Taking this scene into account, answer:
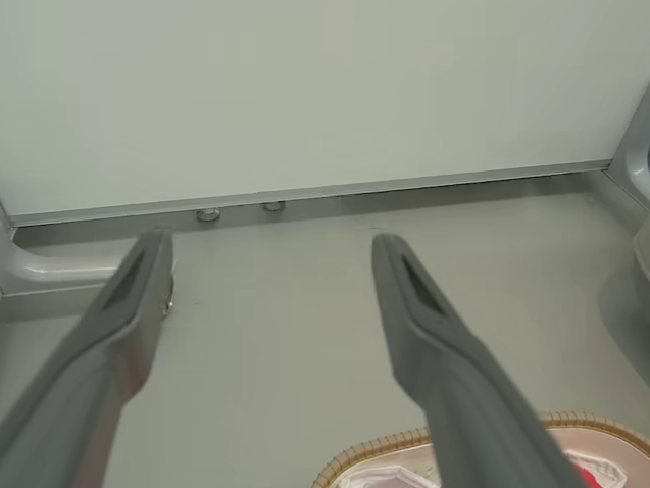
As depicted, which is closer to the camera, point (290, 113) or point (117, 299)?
point (117, 299)

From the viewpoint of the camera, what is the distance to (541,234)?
82.0 centimetres

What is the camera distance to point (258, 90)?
1.989ft

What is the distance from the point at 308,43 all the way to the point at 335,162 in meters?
0.183

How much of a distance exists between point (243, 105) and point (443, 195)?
40.7 cm

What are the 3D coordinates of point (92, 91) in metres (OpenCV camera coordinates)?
(-0.272, -0.180, 0.550)

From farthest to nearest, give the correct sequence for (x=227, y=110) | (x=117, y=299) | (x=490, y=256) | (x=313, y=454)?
(x=490, y=256) > (x=227, y=110) > (x=313, y=454) > (x=117, y=299)

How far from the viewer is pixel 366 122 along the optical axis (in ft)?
2.228

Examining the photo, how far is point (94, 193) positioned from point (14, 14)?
0.807 ft

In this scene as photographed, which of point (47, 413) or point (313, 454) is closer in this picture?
point (47, 413)

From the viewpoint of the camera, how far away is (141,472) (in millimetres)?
503

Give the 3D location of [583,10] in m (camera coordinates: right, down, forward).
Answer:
(0.323, -0.293, 0.649)

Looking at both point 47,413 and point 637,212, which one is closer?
point 47,413

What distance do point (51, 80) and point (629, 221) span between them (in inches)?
34.30

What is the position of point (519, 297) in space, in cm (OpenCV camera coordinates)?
(26.4, 7.2, 72.1)

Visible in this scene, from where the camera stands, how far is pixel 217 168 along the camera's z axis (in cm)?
66.9

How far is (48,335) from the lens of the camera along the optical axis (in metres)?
0.598

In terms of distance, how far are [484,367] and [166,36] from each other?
1.813 feet

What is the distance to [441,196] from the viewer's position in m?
0.875

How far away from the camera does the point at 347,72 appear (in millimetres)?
622

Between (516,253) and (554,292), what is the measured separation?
0.080 m

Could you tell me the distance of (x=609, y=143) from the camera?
2.693 ft

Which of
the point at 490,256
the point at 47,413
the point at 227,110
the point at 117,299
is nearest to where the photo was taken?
the point at 47,413
